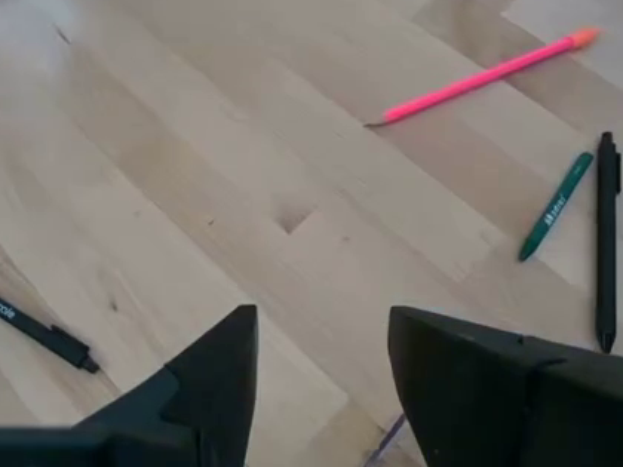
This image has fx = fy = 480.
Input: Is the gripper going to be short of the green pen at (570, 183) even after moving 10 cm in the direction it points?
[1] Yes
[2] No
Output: [1]
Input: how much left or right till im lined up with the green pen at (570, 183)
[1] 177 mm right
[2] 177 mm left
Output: [1]
